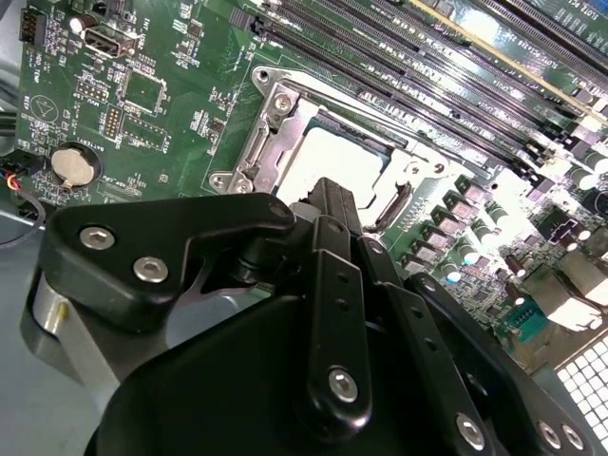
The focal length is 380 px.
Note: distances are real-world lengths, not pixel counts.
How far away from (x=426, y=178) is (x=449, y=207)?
0.02m

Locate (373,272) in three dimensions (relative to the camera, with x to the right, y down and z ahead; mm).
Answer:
(21, 14, 113)

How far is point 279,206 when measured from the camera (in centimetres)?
12.0

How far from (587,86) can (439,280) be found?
12.0cm

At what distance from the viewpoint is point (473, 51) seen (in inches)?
6.10

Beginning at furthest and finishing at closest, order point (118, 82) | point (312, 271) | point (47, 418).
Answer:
point (118, 82) → point (47, 418) → point (312, 271)

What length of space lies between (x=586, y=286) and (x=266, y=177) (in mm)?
175

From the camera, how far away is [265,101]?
16.5 centimetres

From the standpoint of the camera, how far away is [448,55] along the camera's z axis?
156mm

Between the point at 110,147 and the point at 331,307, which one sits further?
the point at 110,147

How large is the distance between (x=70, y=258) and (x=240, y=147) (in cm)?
12.2

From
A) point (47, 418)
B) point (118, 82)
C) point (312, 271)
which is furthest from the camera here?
point (118, 82)

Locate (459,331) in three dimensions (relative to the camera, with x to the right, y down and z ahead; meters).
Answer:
(0.045, 0.030, 0.107)

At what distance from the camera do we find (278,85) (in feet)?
0.53

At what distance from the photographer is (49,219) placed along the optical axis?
0.240 feet

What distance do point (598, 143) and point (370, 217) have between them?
0.371 feet

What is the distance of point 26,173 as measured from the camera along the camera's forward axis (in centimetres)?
17.8

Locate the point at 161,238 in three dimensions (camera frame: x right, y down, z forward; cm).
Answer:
(-3.1, 0.3, 8.2)

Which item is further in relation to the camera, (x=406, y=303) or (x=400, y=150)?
(x=400, y=150)

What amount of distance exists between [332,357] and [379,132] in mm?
129

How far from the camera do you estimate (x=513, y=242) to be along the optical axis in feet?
0.69

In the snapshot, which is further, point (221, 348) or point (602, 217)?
point (602, 217)

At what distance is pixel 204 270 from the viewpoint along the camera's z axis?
3.98 inches
